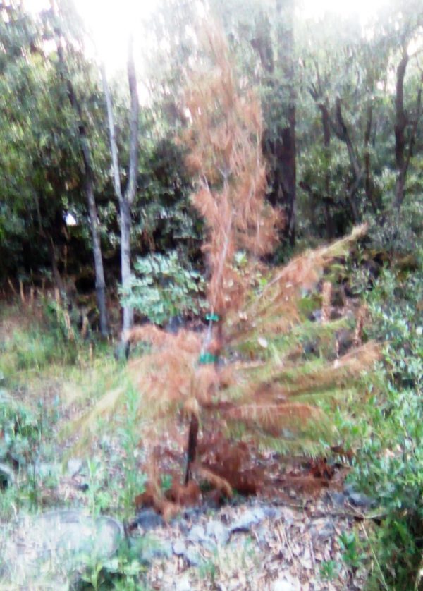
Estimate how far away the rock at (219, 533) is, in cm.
238.1
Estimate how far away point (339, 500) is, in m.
2.521
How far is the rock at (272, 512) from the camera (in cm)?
249.0
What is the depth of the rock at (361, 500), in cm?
245.1
